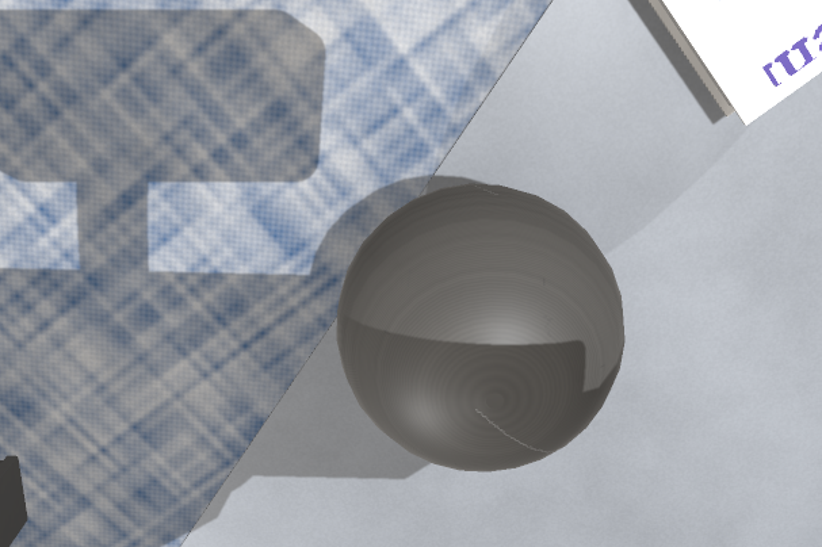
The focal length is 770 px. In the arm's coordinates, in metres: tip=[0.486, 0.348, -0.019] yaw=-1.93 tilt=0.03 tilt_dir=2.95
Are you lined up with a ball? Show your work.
Ball: at (480, 328)
Going straight down, the gripper lands at: (449, 325)
Error right in the image ~ 0.004 m
Error up in the image ~ 0.000 m
Image right, in the arm's axes = (cos(yaw), sin(yaw)) = (cos(-1.93), sin(-1.93)) = (-0.352, -0.936)
Image up, in the arm's axes = (-sin(yaw), cos(yaw)) = (0.936, -0.352)
Move = error right * image right + error up * image up = 0.004 * (-0.352, -0.936) + 0.000 * (0.936, -0.352) = (-0.001, -0.004) m
Target = tip + move = (0.486, 0.348) + (-0.001, -0.004) = (0.485, 0.344) m
Length of the move = sqrt((-0.001)**2 + (-0.004)**2) = 0.004 m
Lined up (within 0.02 m)? 0.004 < 0.02, so yes
